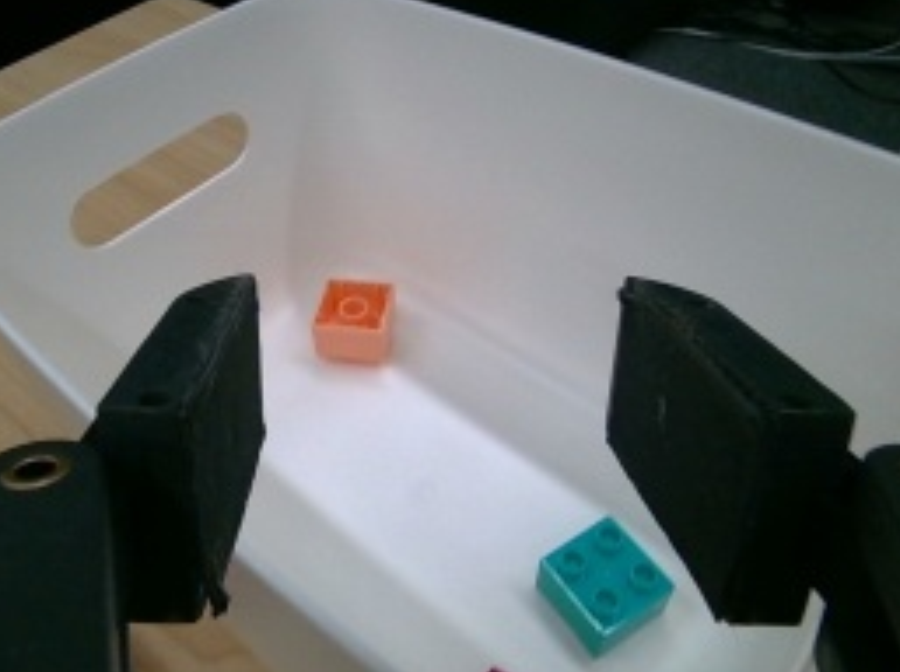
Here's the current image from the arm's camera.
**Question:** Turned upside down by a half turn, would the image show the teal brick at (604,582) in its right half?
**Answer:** No

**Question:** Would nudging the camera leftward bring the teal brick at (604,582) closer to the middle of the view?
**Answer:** No

